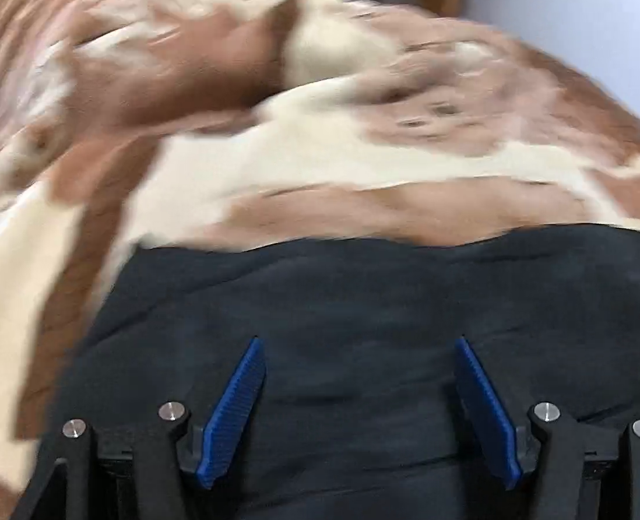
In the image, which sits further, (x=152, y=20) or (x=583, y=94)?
(x=583, y=94)

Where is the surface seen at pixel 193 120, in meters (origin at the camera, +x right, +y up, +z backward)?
(-0.163, 0.173, -0.410)

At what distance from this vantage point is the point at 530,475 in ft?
0.183

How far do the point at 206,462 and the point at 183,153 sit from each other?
35.0 centimetres

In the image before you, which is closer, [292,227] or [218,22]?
[292,227]

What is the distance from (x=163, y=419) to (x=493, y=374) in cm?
8.5

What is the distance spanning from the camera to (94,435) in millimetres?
68

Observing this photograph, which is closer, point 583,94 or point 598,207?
point 598,207

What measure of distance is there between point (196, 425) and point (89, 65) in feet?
1.558

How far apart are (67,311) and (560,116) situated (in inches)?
29.87

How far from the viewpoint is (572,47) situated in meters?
1.190

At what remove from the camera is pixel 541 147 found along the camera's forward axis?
419 mm

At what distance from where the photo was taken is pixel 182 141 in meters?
0.369

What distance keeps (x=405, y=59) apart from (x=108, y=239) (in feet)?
1.519

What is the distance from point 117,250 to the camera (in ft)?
0.872

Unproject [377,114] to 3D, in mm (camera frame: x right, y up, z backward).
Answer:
(75, 196, -451)

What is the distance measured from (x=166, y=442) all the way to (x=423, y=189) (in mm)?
319

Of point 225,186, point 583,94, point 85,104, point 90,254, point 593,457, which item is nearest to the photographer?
point 593,457

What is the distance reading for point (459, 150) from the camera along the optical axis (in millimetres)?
400

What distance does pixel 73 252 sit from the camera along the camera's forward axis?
0.262 metres

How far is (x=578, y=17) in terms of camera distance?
1.079m

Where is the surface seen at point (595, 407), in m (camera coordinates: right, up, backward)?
(0.104, -0.060, -0.100)

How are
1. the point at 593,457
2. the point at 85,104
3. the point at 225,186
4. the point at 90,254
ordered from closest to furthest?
the point at 593,457 < the point at 90,254 < the point at 225,186 < the point at 85,104
